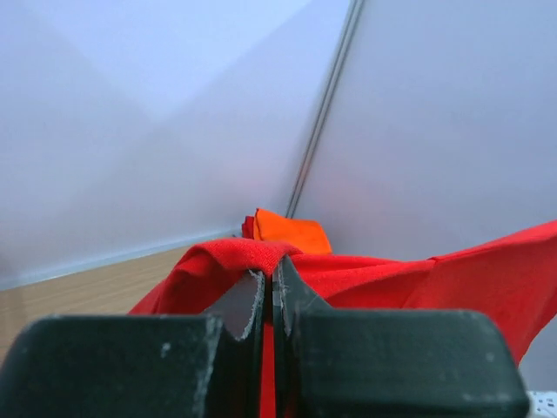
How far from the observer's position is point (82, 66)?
676 mm

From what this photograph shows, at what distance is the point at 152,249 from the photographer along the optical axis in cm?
102.1

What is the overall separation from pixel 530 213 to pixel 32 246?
116.3 cm

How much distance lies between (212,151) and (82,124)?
1.151 feet

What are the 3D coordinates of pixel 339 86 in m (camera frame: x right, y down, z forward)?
(0.197, -0.403, 1.106)

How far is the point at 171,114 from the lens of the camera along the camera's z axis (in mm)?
853

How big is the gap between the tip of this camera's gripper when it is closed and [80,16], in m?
0.719

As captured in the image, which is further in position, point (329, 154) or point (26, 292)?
point (329, 154)

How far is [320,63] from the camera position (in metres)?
1.067

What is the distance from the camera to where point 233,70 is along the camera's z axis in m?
0.894

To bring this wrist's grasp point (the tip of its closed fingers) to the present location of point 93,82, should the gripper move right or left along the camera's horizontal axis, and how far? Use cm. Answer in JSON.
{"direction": "left", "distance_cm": 38.3}

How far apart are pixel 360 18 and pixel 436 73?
30.5 centimetres

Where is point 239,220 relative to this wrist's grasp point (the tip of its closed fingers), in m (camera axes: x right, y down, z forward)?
(-0.138, 0.017, 1.079)

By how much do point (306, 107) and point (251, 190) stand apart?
334 millimetres

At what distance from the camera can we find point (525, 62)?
736 millimetres

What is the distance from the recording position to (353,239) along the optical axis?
1.166 metres

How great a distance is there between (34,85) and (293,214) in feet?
3.088

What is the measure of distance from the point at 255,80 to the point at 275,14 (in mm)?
173

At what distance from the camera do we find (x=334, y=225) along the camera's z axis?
48.18 inches

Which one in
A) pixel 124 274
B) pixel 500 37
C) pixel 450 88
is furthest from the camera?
pixel 124 274

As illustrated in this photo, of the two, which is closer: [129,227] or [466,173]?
[466,173]

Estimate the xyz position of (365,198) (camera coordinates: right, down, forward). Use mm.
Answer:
(277, -41, 1105)

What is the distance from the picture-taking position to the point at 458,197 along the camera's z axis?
2.900 ft

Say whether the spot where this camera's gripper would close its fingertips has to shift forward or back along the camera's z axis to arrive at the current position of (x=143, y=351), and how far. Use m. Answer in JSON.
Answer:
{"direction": "back", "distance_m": 0.118}

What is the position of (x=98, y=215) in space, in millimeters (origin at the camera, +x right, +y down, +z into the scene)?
(-462, 12, 870)

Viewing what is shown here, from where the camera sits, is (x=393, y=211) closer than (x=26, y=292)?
No

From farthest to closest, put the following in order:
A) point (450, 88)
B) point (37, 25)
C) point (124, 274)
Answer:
point (124, 274) → point (450, 88) → point (37, 25)
